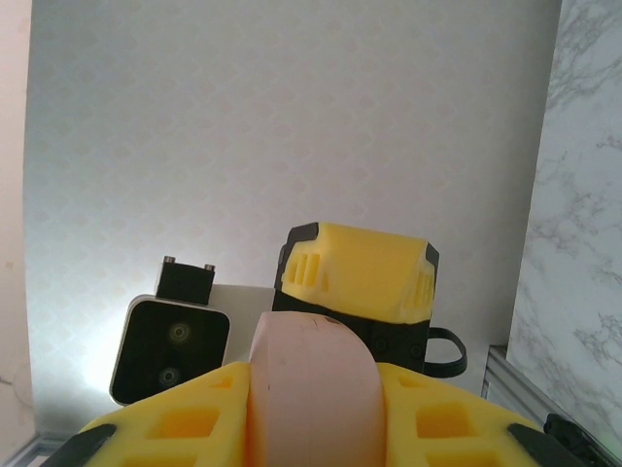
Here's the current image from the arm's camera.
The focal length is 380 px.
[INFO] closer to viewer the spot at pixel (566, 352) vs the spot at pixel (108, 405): The spot at pixel (566, 352)
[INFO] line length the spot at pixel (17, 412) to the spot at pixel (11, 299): 325mm
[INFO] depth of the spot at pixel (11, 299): 1000mm
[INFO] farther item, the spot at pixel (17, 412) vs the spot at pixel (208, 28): The spot at pixel (17, 412)
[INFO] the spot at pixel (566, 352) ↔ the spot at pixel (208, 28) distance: 792mm
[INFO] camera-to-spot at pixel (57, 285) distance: 748mm
